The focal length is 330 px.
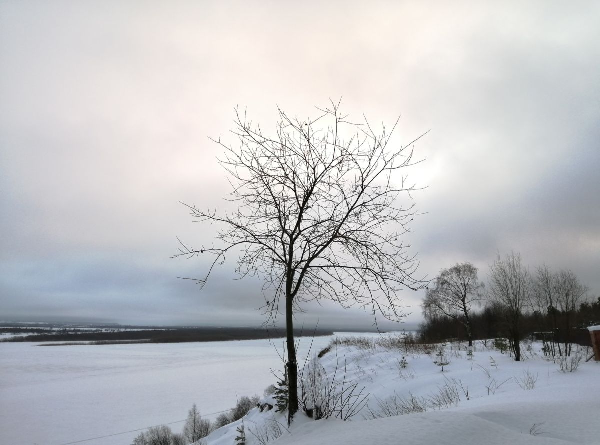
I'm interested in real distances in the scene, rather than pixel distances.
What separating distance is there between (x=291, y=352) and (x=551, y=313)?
17.2 metres

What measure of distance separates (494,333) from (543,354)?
32.2 metres

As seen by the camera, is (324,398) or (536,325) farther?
(536,325)

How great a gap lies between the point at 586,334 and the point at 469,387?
2650 centimetres

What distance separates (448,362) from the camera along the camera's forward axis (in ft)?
38.2

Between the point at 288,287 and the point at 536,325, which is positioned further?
the point at 536,325

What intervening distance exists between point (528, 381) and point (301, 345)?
176ft

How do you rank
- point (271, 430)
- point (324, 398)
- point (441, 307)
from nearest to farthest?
point (324, 398), point (271, 430), point (441, 307)

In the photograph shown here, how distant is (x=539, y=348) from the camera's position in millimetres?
18109

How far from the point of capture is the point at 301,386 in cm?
518

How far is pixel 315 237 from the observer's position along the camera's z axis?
19.3 ft

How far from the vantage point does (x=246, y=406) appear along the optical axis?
24.7 meters

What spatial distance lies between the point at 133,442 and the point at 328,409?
2216 centimetres

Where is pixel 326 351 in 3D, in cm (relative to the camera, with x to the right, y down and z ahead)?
(158, 775, 1980)

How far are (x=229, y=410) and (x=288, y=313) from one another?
27.8 meters

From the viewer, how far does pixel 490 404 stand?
444 centimetres

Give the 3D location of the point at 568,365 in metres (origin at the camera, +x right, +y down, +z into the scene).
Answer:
(8.02, 4.28, 9.83)

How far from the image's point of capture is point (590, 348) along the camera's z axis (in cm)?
1756

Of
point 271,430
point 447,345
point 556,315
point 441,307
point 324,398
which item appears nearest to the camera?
point 324,398

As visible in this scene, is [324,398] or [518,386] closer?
[324,398]

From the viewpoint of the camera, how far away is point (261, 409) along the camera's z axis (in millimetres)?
9109

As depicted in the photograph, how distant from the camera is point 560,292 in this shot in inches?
651

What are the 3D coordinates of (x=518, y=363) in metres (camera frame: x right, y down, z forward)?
(7.28, 4.69, 10.96)
